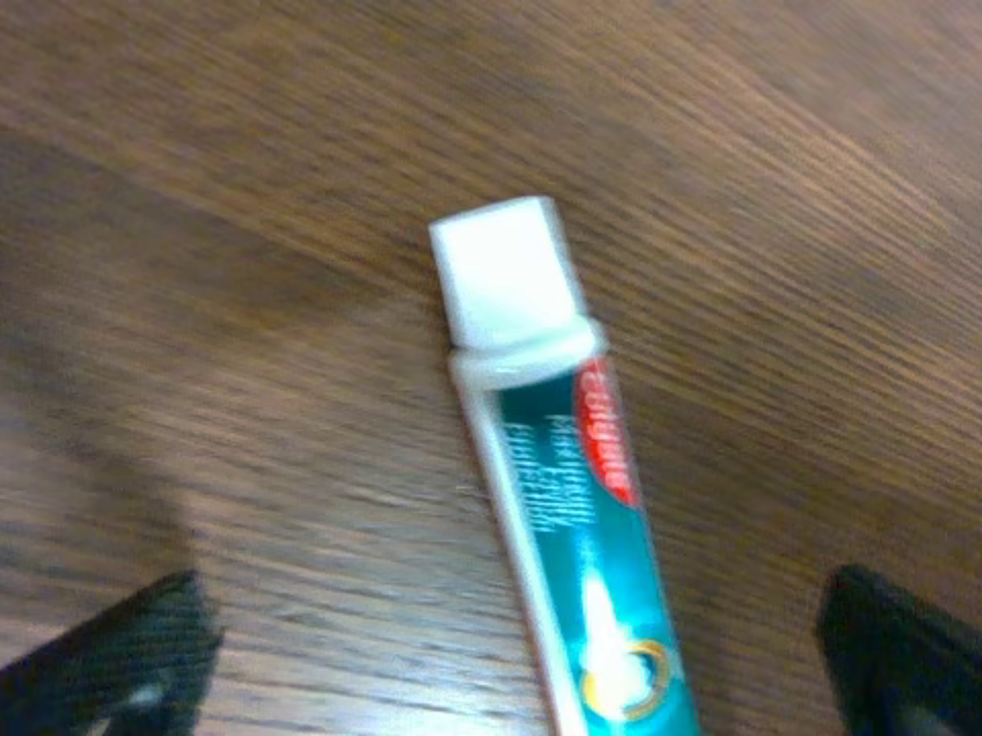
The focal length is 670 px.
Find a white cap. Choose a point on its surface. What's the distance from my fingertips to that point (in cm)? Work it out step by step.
Where the fingertips would meet: at (517, 604), depth ≈ 9.5 cm
White cap: at (510, 285), depth ≈ 9.2 cm
Forward = object depth - fingertip depth = 9.2 - 9.5 = -0.3 cm
Right of the fingertips ≈ -0.1 cm
Down from the fingertips ≈ -4.5 cm
Straight-line distance = √(forward² + right² + down²) = √((-0.3)² + (-0.1)² + (-4.5)²) = 4.5 cm
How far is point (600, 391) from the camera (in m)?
0.094
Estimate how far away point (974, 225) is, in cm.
14.4
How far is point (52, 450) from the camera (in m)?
0.093
